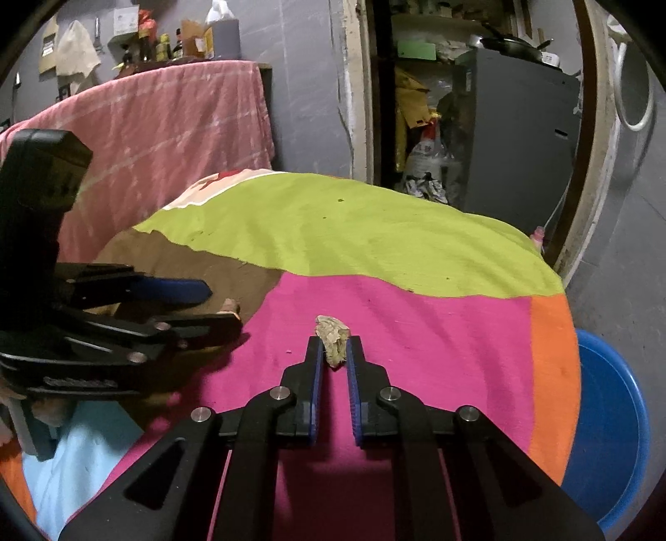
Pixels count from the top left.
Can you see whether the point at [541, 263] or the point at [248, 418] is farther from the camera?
The point at [541, 263]
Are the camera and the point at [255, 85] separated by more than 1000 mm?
No
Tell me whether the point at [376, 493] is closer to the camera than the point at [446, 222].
Yes
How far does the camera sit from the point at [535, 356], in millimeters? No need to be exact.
95 mm
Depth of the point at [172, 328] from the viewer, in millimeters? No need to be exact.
107 mm
